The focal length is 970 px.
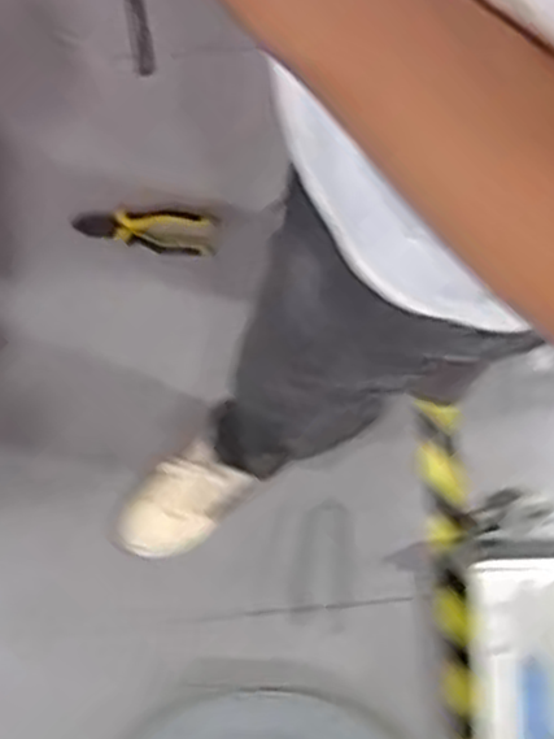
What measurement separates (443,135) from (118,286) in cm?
103.7

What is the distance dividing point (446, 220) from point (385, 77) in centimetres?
5.3

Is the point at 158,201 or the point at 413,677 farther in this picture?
the point at 158,201

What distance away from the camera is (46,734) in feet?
3.837

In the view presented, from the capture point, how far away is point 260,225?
137.4cm

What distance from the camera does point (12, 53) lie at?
1.406 meters

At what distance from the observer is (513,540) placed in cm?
126.6

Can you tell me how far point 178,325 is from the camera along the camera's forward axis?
134.3 cm

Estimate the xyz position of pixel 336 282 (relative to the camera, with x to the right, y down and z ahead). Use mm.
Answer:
(34, -50, 567)

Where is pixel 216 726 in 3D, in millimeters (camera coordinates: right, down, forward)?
(-76, 445, 1186)

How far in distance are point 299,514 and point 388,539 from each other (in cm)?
12.2

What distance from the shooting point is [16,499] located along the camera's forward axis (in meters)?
1.244

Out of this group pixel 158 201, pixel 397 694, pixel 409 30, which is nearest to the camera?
pixel 409 30

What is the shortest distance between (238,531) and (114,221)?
459mm

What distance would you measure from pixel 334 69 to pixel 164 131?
107.5 cm

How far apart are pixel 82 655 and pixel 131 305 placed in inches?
18.57

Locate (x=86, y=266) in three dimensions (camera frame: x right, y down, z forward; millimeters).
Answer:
(-263, -141, 1331)

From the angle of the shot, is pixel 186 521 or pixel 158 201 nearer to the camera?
pixel 186 521

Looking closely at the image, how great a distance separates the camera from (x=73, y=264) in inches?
52.29

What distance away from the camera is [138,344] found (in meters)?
1.329

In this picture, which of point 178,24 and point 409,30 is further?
point 178,24

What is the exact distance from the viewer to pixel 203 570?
4.139 feet

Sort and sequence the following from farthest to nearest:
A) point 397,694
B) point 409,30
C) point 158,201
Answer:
point 158,201 > point 397,694 > point 409,30
